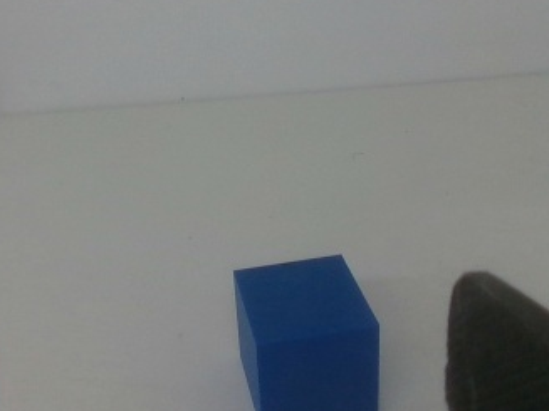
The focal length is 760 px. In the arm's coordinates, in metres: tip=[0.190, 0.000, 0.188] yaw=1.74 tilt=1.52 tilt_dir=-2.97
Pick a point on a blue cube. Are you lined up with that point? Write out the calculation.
Blue cube: pixel (306, 319)
Where the gripper would land if lowered vertically: below the picture
Gap right in the picture ~ 0.027 m
Gap up in the picture ~ 0.147 m
Picture right, in the arm's axes = (cos(yaw), sin(yaw)) = (cos(1.74), sin(1.74)) = (-0.168, 0.986)
Picture up, in the arm's axes = (-sin(yaw), cos(yaw)) = (-0.986, -0.168)
Move = gap right * picture right + gap up * picture up = 0.027 * (-0.168, 0.986) + 0.147 * (-0.986, -0.168) = (-0.149, 0.002) m
Target = tip + move = (0.190, 0.000) + (-0.149, 0.002) = (0.041, 0.002) m
Distance to move = sqrt((-0.149)**2 + 0.002**2) = 0.149 m
Lined up (within 0.02 m)? 0.149 >= 0.02, so no
